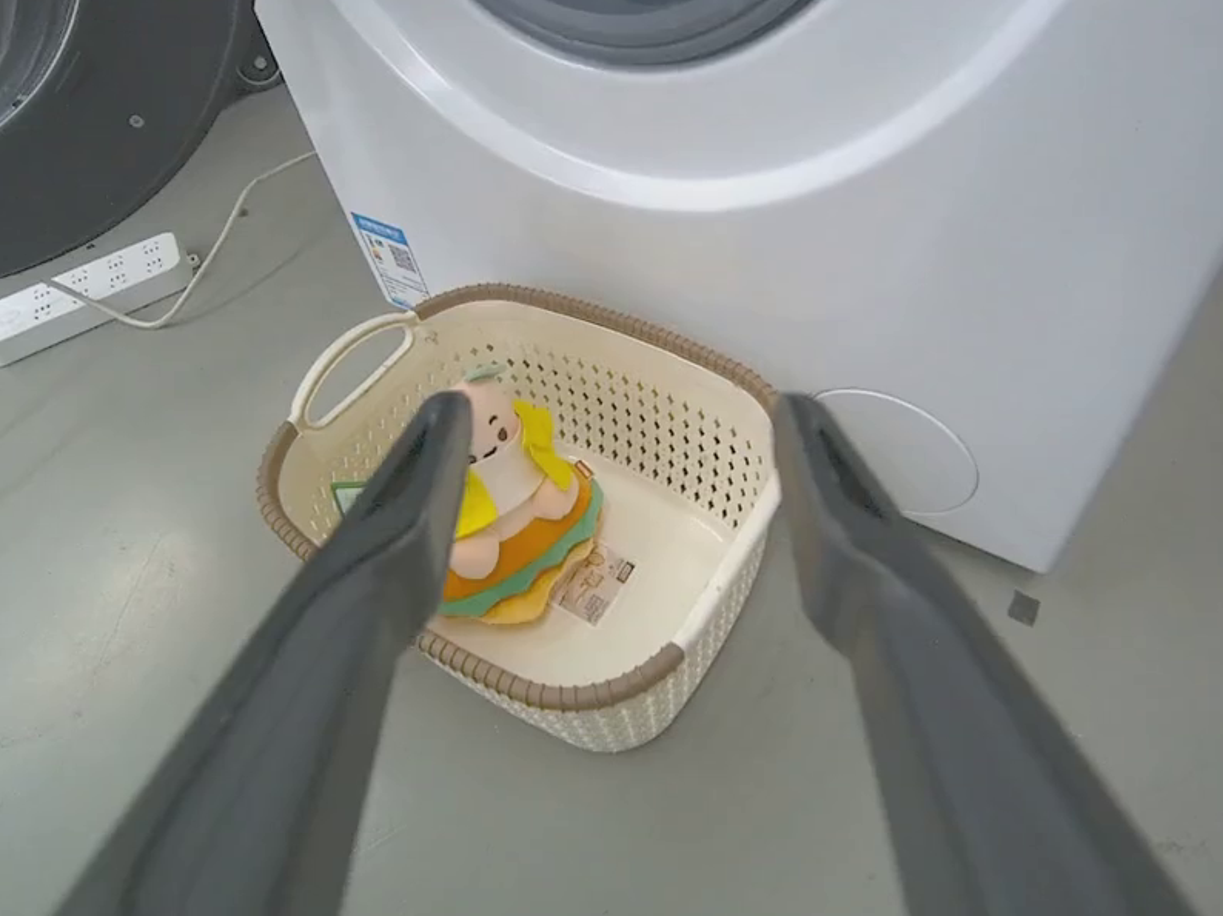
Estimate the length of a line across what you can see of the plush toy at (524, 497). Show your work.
Physical span ≈ 14.5 cm
Edge pixels: (517, 621), (531, 403)
Span in pixels = √((531 - 517)² + (621 - 403)²) = 218 px
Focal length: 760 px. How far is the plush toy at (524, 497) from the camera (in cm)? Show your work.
Depth = focal length · physical span / span in pixels = 760 · 14.5 / 218 = 50.6 cm
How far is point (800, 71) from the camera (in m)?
0.359
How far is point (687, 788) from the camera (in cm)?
44.6
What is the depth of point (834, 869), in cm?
40.7
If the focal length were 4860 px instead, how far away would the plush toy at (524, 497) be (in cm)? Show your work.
Depth = focal length · physical span / span in pixels = 4860 · 14.5 / 218 = 323.3 cm
